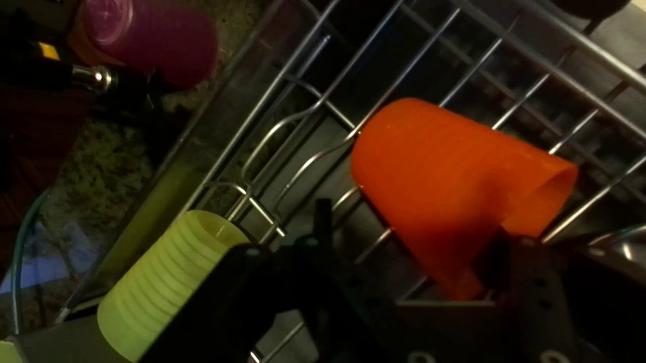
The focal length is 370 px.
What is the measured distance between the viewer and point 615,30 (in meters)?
0.204

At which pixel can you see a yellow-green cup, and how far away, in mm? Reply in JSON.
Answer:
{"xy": [166, 282], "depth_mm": 225}

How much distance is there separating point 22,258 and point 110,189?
17.7 cm

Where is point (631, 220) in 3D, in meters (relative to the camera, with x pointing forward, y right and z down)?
(0.201, 0.166, 0.020)

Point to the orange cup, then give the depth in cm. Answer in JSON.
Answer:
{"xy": [449, 171], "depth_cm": 14.7}

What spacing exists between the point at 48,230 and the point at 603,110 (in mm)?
539

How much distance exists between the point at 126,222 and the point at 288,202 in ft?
0.350

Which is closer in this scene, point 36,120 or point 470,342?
point 470,342

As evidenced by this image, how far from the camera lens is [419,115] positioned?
17.3 centimetres

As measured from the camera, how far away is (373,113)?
242 millimetres

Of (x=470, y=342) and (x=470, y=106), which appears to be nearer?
(x=470, y=342)

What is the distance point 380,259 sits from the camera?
0.817 feet

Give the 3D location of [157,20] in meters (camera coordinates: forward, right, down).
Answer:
(0.285, -0.129, -0.125)

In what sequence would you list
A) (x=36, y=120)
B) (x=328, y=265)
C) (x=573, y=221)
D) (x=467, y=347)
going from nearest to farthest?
(x=467, y=347), (x=328, y=265), (x=573, y=221), (x=36, y=120)

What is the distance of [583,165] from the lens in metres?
0.208

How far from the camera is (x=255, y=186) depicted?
0.928 feet

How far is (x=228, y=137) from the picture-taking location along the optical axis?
23.4cm

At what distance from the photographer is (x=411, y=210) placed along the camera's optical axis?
0.158 metres
